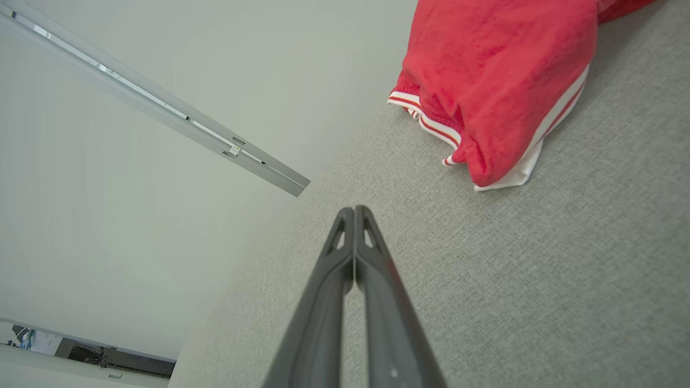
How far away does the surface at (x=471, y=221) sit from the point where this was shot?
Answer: 18.2 centimetres or so.
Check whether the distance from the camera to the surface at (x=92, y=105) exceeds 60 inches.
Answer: no
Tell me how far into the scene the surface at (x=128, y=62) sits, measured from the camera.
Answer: It's about 61.0 centimetres away.
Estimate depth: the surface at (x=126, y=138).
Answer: Roughly 69.6 centimetres from the viewpoint.
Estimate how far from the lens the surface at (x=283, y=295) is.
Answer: 32.2 centimetres, roughly.
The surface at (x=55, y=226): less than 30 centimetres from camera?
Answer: no
